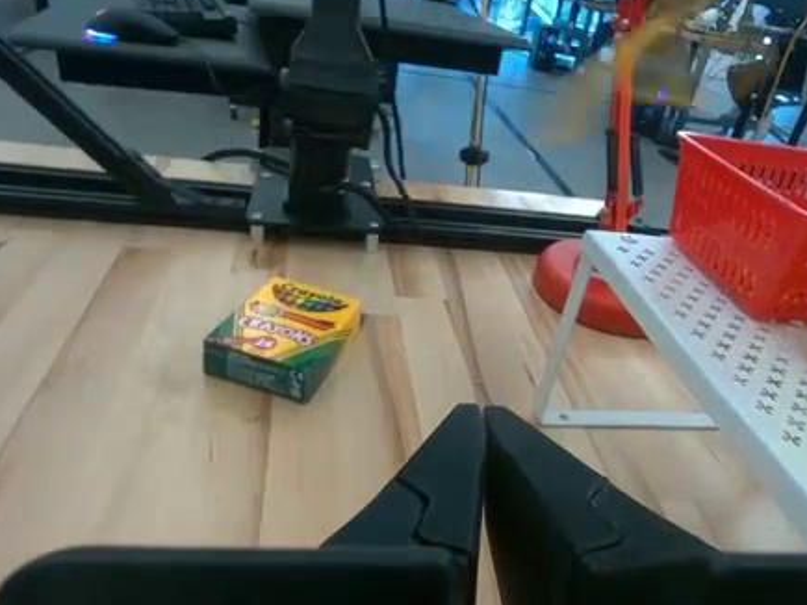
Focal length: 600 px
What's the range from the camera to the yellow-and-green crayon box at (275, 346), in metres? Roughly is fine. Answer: 0.39
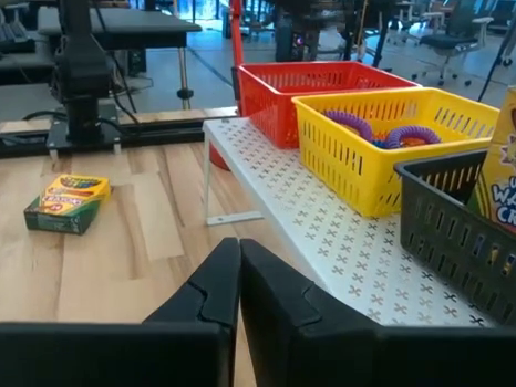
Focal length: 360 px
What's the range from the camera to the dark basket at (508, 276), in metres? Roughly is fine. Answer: 0.15
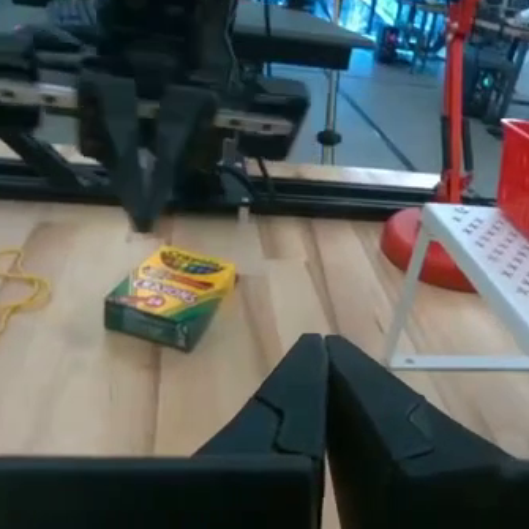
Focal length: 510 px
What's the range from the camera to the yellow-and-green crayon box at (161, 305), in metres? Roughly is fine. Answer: 0.39
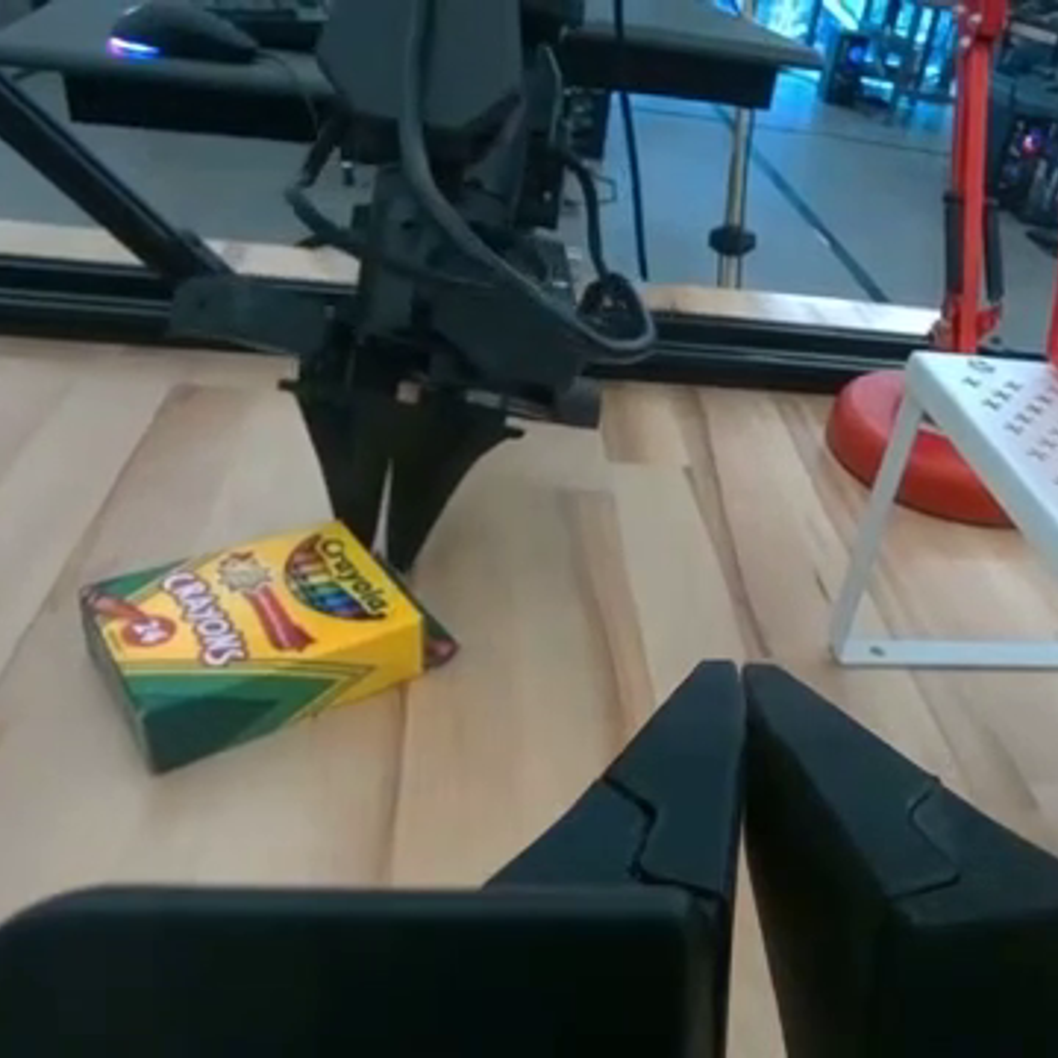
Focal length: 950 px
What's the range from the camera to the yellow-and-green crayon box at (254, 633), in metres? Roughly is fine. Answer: 0.33
